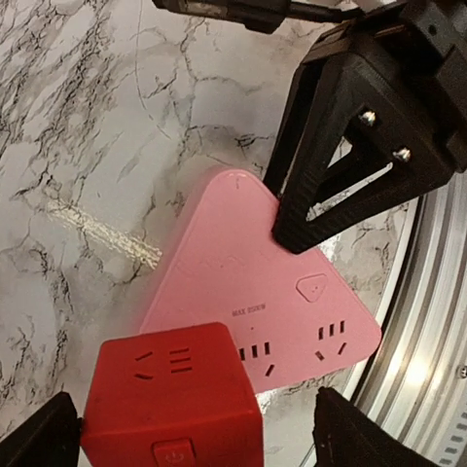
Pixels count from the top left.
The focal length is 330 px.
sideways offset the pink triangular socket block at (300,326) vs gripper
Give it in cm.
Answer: 5.1cm right
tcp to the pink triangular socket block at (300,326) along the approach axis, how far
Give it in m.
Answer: 0.058m
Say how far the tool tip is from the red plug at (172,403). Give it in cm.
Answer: 0.9cm
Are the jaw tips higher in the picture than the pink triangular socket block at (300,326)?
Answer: no
